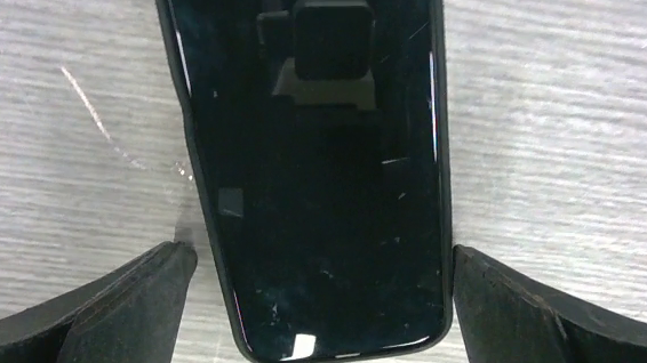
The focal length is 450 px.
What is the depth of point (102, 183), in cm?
14.4
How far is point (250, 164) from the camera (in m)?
0.135
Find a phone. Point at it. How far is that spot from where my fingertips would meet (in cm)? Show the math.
Where the fingertips would meet: at (319, 258), depth ≈ 14.9 cm
Phone: at (303, 30), depth ≈ 12.4 cm
Ahead = object depth - fingertip depth = 12.4 - 14.9 = -2.5 cm
Right of the fingertips ≈ -0.4 cm
Down from the fingertips ≈ -6.6 cm
Distance = √(ahead² + right² + down²) = √((-2.5)² + (-0.4)² + (-6.6)²) = 7.1 cm
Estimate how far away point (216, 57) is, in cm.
12.5
